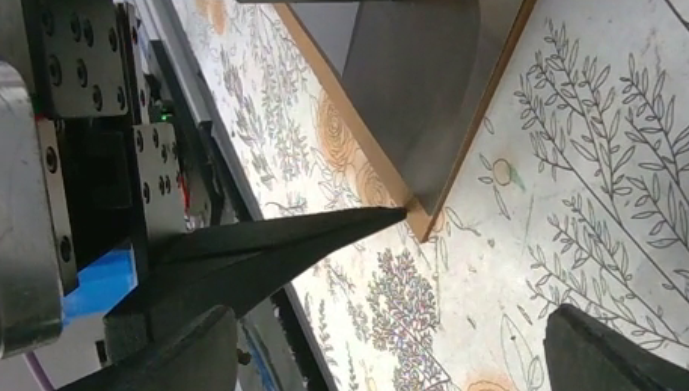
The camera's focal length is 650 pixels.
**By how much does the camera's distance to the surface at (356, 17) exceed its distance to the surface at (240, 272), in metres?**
0.072 m

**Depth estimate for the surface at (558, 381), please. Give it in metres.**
0.132 m

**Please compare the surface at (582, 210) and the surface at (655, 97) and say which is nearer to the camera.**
the surface at (655, 97)

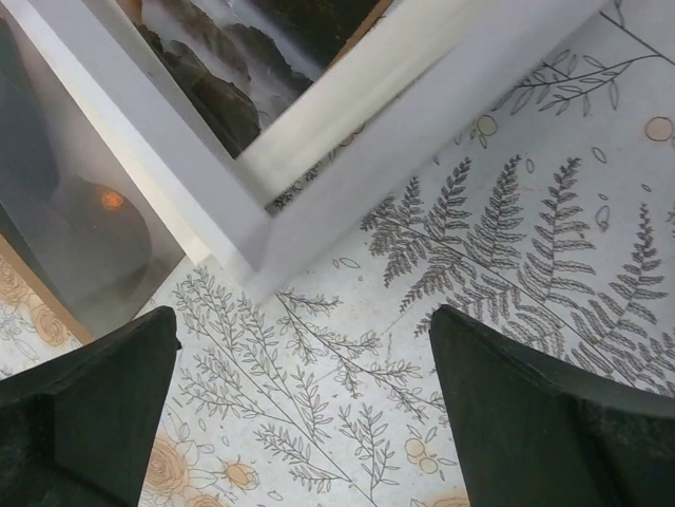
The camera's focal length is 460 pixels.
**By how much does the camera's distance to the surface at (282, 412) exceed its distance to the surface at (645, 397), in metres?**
0.150 m

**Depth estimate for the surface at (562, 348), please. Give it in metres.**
0.187 m

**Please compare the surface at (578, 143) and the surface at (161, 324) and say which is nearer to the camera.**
the surface at (161, 324)

